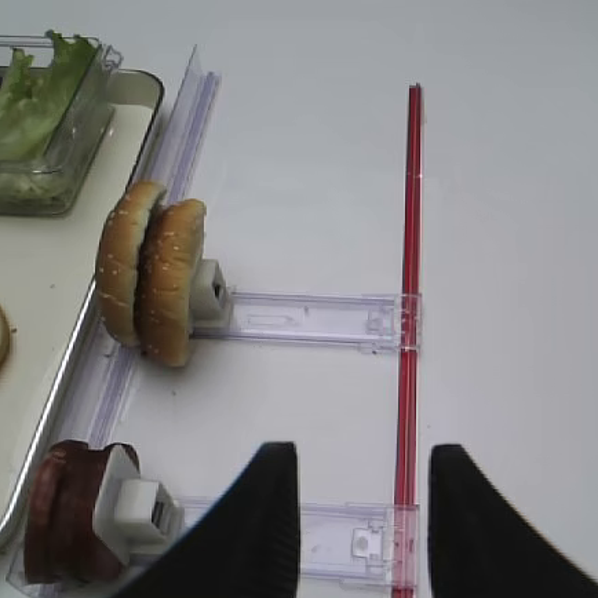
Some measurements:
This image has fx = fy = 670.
1. How much approach distance remains between the fingertips and the tray @ column 35, row 262? Answer in m. Answer in JSON.
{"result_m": 0.309}
2. How far to the left or right of where the gripper is pointing is the tray @ column 35, row 262? Answer in m. Answer in JSON. Count right as positive.
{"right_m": -0.207}
